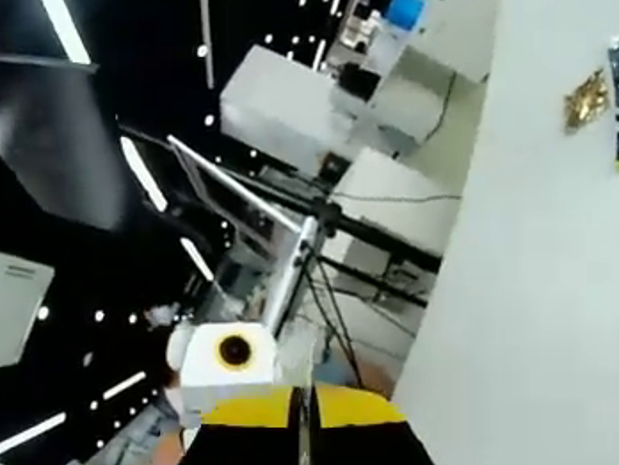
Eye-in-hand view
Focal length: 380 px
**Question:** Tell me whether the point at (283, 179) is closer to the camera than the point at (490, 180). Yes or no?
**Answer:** no

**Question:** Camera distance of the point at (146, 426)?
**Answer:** It's about 475cm away.

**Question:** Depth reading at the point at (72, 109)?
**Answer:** Looks like 46cm.

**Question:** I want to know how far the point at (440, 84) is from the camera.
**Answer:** The camera is 366cm from the point at (440, 84).

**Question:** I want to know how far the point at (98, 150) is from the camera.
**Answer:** It's about 56cm away.

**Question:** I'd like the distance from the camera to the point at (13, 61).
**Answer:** The point at (13, 61) sits about 37cm away.

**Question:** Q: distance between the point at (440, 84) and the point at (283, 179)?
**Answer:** Approximately 289cm.

